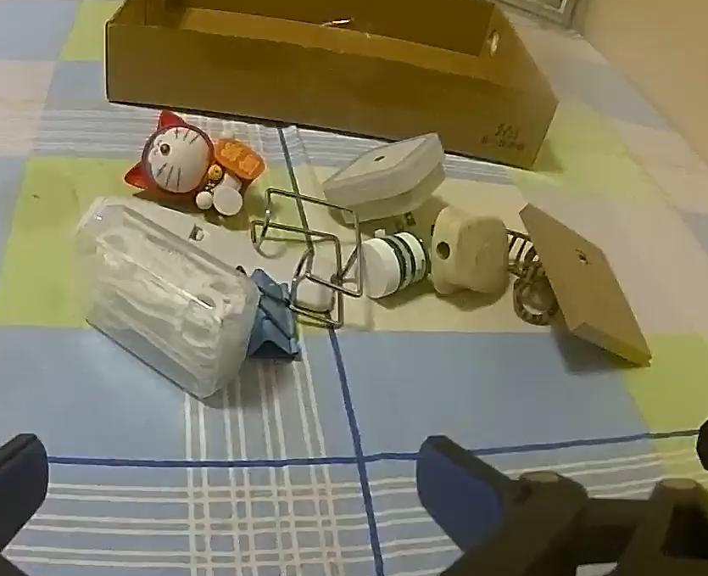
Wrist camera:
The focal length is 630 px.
<question>Which is nearer to us in this shot, pixel 183,107 or pixel 485,268?</question>
<answer>pixel 485,268</answer>
<question>How far is pixel 404,201 from where the picture was taken (millimetres)? Leave out the unit.</question>
<answer>355</answer>
<question>Give me the range from the camera to pixel 510,567. Answer in millimetres. Leave out the unit.</question>
<answer>74</answer>
<question>Taking depth into account, what's the distance between pixel 183,107 and pixel 510,567 (millimetres)? Leave out the unit.</question>
<answer>425</answer>
